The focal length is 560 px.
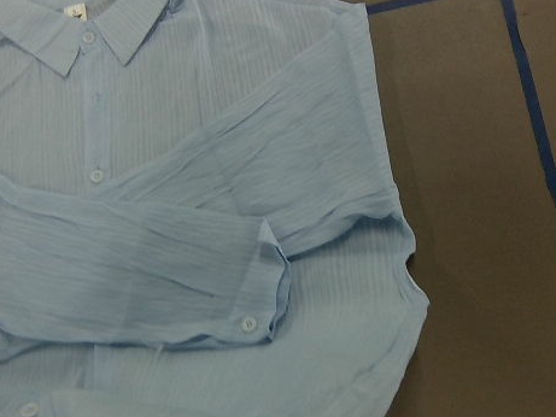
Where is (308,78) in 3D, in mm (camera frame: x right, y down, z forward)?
(28, -119, 509)

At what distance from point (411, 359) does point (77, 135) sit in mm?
371

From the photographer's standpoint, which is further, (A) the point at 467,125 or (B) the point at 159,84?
(B) the point at 159,84

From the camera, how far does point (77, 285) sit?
0.51 meters

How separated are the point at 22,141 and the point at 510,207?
1.511 feet

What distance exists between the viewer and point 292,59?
0.52 m

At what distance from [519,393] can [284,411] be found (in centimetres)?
17.7

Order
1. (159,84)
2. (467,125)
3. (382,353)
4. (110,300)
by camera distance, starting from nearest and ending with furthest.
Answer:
(382,353)
(467,125)
(110,300)
(159,84)

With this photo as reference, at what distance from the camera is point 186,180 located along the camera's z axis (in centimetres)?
51.1

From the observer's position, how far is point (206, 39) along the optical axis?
0.54m

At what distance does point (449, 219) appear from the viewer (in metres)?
0.46

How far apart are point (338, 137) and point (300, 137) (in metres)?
0.03

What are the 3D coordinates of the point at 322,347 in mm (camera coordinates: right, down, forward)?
(35, 110, 443)

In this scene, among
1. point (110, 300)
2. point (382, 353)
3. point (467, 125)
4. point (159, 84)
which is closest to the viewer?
point (382, 353)

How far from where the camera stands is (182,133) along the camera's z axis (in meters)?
0.52

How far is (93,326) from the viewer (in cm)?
49.9

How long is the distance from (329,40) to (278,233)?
184 mm

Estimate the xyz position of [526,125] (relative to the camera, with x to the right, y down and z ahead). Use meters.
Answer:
(0.206, -0.068, 0.459)

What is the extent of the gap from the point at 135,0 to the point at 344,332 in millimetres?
387

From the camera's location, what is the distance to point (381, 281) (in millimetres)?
451

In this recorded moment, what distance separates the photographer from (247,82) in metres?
0.52

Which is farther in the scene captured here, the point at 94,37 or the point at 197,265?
the point at 94,37

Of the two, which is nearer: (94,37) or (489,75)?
(489,75)
